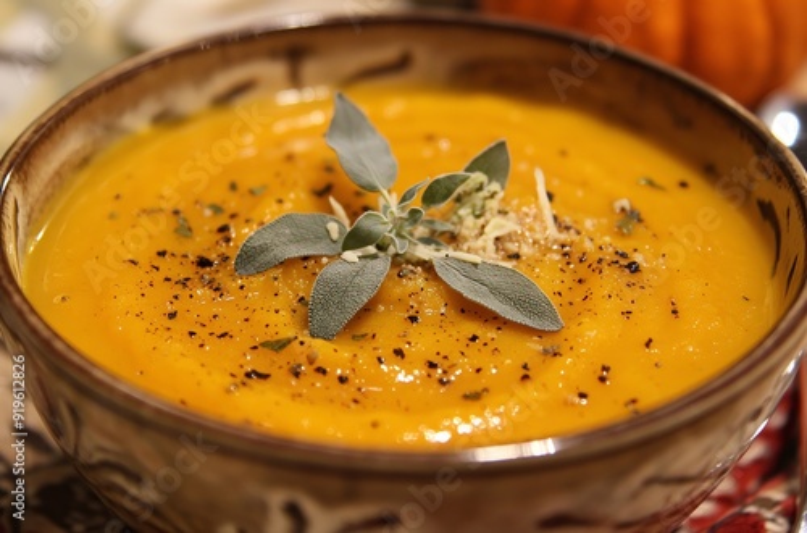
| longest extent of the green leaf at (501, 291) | 3 cm |
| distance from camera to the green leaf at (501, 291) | 28 cm |
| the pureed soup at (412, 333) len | 14 cm |
